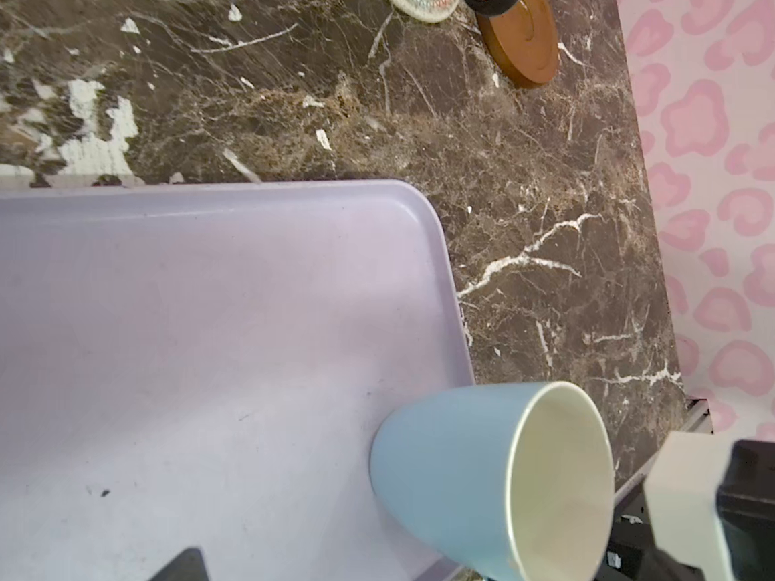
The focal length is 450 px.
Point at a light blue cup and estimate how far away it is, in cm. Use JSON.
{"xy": [461, 480], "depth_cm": 18.8}
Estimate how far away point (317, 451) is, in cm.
22.9
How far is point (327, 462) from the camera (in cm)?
23.1
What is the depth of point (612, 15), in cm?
55.0
